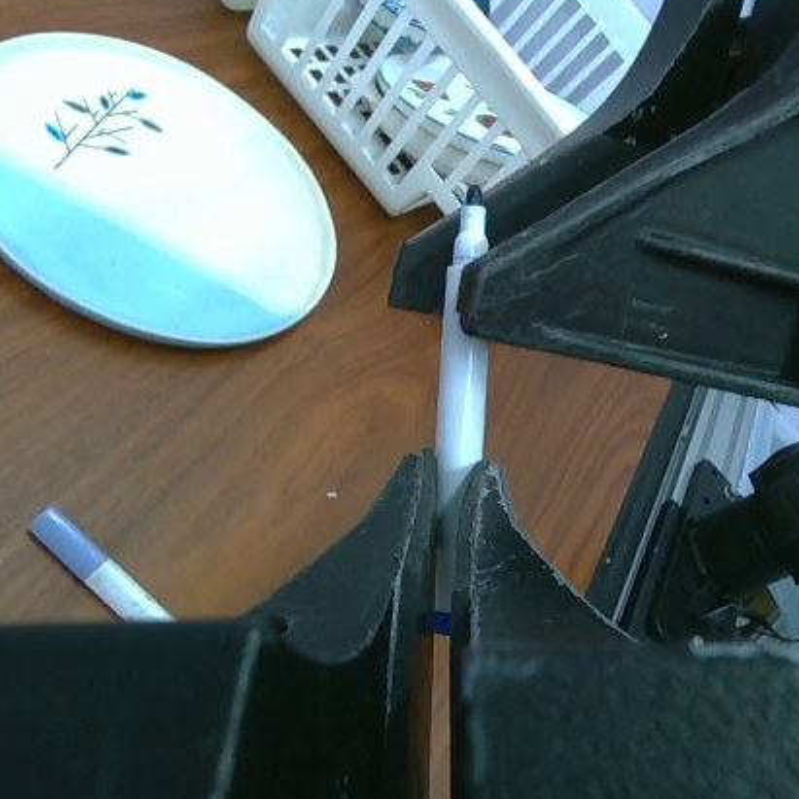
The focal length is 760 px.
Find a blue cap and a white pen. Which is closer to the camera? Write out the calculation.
Blue cap: pixel (51, 527), depth ≈ 29.2 cm
White pen: pixel (463, 354), depth ≈ 12.4 cm
Comparison: 12.4 < 29.2
Closer to the camera: white pen
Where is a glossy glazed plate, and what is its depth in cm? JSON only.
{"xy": [125, 179], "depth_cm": 40.2}
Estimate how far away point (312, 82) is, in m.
0.525
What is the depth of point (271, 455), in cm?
38.2
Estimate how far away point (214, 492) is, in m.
0.352
